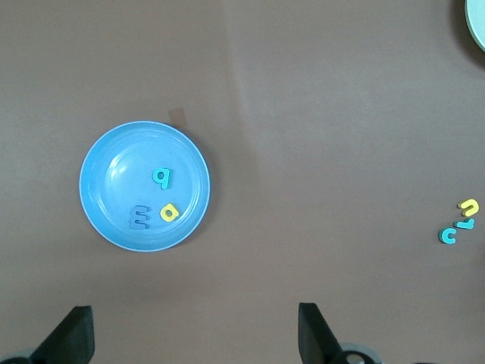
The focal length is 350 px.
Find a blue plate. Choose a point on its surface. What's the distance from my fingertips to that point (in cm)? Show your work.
Where the fingertips would meet: at (197, 311), depth ~ 16.4 cm
Blue plate: at (143, 178), depth ~ 54.0 cm
Forward = object depth - fingertip depth = 54.0 - 16.4 = 37.6 cm
Right of the fingertips ~ -10.8 cm
Down from the fingertips ~ -6.5 cm
Straight-line distance = sqrt(forward**2 + right**2 + down**2) = sqrt(37.6**2 + (-10.8)**2 + (-6.5)**2) = 39.7 cm
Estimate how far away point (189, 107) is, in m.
0.540
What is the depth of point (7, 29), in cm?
54.2
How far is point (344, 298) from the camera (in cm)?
54.9
